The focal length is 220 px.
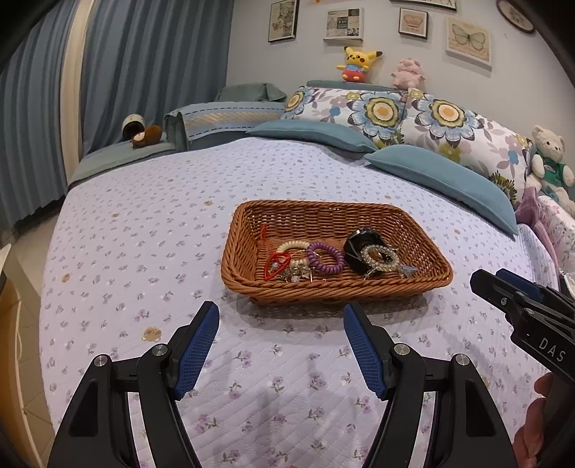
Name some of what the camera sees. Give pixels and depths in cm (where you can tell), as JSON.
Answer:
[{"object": "black bangle", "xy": [359, 239]}, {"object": "floral quilt", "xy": [144, 252], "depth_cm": 30.7}, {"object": "clear bead bracelet", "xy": [379, 255]}, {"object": "cream bead bracelet", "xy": [291, 246]}, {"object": "brown wicker basket", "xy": [252, 223], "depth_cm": 34.6}, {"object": "purple coil band", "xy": [325, 256]}]

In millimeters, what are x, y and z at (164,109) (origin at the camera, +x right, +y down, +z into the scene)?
(-1164, -1335, 1650)

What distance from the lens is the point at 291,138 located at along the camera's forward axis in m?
0.959

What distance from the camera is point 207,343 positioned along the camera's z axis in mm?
97

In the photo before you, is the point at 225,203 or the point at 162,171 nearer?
the point at 225,203

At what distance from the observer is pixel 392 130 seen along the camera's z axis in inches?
33.03

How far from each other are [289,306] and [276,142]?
0.890 metres

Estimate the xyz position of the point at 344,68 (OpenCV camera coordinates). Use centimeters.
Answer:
(37.9, -108.7, 99.6)

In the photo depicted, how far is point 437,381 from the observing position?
2.25 inches

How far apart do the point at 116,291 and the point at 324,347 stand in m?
0.272

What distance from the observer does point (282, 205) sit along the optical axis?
13.66 inches

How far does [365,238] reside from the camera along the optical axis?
0.294m

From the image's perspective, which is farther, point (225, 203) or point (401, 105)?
point (401, 105)

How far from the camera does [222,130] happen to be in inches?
39.79

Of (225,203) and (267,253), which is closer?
(267,253)

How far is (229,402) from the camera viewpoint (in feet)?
0.504

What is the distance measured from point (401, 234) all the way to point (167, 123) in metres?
1.429

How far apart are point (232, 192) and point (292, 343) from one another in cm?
39.8
